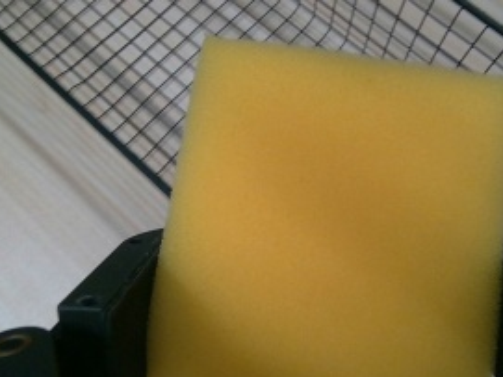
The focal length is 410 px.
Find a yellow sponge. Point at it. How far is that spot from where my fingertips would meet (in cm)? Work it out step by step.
Where the fingertips would meet: pixel (305, 246), depth ≈ 11.2 cm
Yellow sponge: pixel (322, 324), depth ≈ 7.1 cm
Forward = object depth - fingertip depth = 7.1 - 11.2 = -4.1 cm
Right of the fingertips ≈ 0.0 cm
Down from the fingertips ≈ 1.1 cm
Total distance = sqrt(forward^2 + right^2 + down^2) = sqrt((-4.1)^2 + 0.0^2 + 1.1^2) = 4.2 cm
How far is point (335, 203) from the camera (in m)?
0.073
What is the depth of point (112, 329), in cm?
6.2
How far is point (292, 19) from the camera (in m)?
0.255
